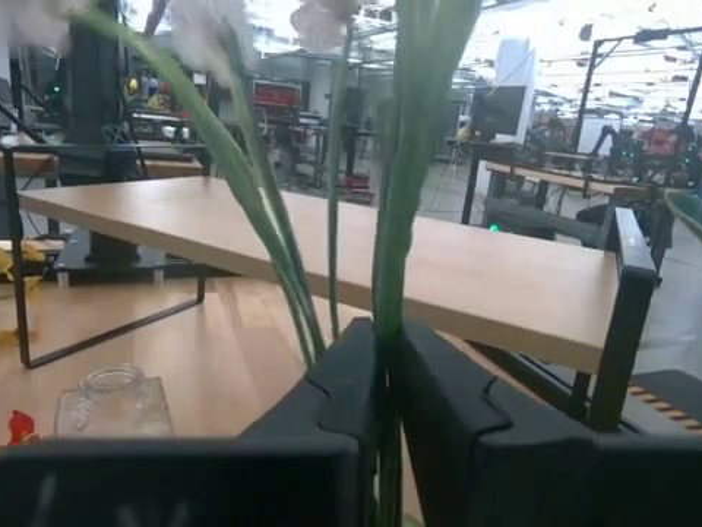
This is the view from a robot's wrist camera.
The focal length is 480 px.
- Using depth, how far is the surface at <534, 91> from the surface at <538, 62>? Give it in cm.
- About 30.0 centimeters apart.
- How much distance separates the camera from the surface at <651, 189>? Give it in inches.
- Depth: 115.7 inches.
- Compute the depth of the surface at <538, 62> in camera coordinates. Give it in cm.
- 378.3 centimeters.
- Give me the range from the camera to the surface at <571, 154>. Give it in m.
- About 3.570 meters from the camera.
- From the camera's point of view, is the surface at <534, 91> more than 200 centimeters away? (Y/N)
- Y.
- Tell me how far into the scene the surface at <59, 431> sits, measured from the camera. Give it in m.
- Roughly 0.220 meters.
